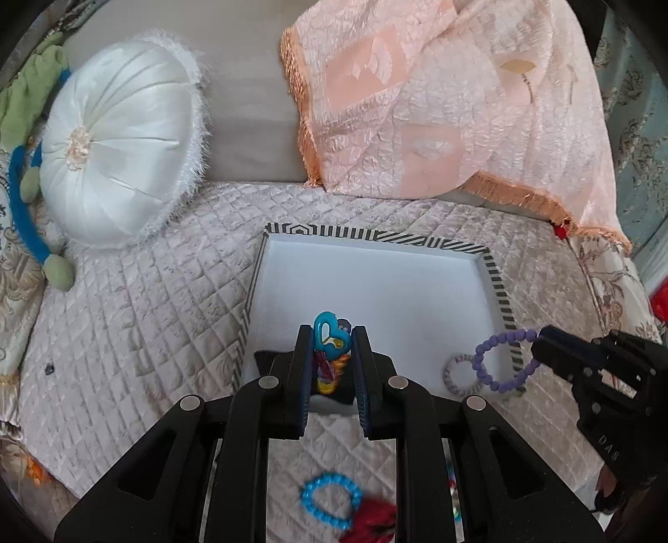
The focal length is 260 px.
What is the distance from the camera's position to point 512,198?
412 mm

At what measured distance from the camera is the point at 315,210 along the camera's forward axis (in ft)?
1.328

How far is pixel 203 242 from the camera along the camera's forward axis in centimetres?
35.3

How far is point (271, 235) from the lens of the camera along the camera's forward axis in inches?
13.51

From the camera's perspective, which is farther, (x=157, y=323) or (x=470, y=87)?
(x=470, y=87)

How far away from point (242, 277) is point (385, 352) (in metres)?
0.203

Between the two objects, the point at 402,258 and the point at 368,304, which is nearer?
the point at 368,304

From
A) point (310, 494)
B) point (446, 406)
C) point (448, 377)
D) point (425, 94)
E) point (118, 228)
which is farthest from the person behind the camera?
point (425, 94)

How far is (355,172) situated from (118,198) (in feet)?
1.264

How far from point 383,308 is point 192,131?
362 millimetres

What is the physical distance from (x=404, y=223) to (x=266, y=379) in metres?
0.378

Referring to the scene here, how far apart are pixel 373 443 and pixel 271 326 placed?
0.172 meters

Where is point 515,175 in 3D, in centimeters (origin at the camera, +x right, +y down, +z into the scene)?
(35.0, -18.7, 36.8)

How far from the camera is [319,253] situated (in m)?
0.348

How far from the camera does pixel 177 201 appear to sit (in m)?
0.324

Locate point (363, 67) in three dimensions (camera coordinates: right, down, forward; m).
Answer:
(0.048, -0.297, 0.282)

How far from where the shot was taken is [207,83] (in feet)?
0.987

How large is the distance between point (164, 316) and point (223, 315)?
0.084 meters

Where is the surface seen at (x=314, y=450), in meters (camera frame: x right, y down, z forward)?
(-0.016, 0.177, 0.213)

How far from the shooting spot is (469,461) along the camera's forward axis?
48 millimetres

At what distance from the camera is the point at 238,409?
6.6cm

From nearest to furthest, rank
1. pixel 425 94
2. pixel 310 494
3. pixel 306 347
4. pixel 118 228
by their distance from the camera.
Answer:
pixel 306 347 < pixel 310 494 < pixel 118 228 < pixel 425 94
